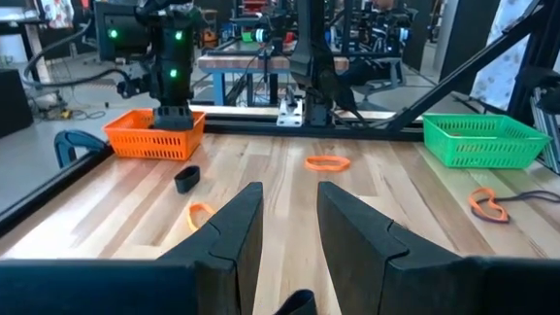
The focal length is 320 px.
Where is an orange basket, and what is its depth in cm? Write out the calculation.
Pixel: (139, 141)
Edge pixels: (105, 131), (202, 136)
Size in pixels = √((202 − 105)² + (136 − 131)²) = 97 px
True size ≈ 15.9 cm
Distance from the camera = focal length × true size / size in pixels = 320 × 15.9 / 97 = 52.5 cm
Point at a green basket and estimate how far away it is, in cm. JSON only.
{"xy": [473, 141], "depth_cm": 47.1}
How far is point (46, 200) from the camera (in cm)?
41.5
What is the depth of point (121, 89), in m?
0.46
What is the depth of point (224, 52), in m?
1.77
